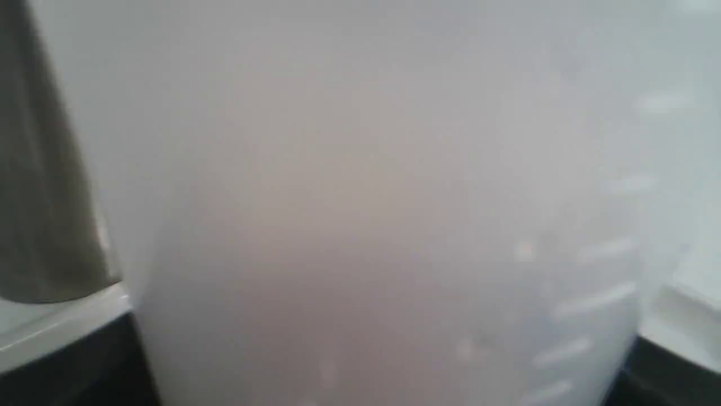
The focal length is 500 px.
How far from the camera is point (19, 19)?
135 mm

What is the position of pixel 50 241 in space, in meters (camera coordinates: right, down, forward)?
(-0.105, 0.017, 0.171)

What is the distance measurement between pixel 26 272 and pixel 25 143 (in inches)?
1.92

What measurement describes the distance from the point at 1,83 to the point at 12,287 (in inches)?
3.02

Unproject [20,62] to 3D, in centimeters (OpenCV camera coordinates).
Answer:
(-9.5, -3.6, 14.0)

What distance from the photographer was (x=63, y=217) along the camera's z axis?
0.17 metres

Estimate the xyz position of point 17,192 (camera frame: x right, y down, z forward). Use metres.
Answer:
(-0.108, 0.000, 0.159)

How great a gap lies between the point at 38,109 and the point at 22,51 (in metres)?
0.02

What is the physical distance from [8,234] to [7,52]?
2.49 inches

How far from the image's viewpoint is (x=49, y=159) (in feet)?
0.52

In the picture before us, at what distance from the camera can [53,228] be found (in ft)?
0.55

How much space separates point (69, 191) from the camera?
16.6cm

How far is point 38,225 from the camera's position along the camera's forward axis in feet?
0.55

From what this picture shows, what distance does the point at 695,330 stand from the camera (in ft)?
0.75

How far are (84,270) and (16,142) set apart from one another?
0.169 feet

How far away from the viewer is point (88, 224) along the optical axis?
174 mm

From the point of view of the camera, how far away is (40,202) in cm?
16.4
